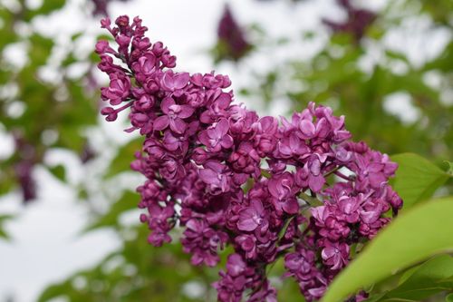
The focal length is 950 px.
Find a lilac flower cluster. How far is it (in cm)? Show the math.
Position in the image: (25, 166)
Edges: (20, 131), (29, 201)
Size in pixels = √((29 - 20)² + (201 - 131)²) = 71 px
Actual size ≈ 14.0 cm
Distance = focal length × actual size / size in pixels = 950 × 14.0 / 71 = 187.3 cm
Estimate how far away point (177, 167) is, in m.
1.00
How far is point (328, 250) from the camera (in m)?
0.97
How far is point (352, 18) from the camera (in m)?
2.11
